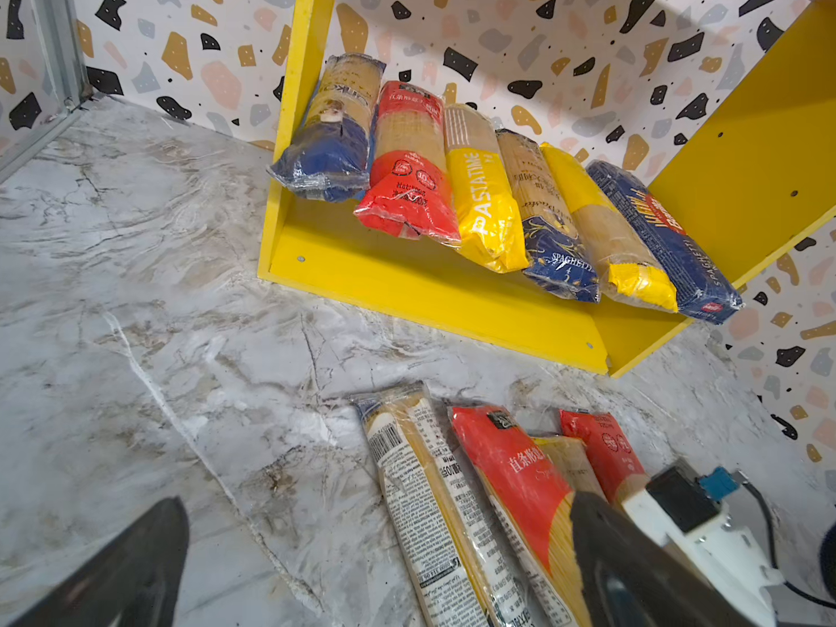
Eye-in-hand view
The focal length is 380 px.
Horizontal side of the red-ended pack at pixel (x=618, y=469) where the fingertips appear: left
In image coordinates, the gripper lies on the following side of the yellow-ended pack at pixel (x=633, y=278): left.
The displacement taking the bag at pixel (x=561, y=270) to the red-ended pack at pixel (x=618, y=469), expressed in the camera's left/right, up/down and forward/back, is 87 mm to the right, 190 mm down and 57 mm forward.
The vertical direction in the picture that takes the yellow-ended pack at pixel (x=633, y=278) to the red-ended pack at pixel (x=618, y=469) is down.
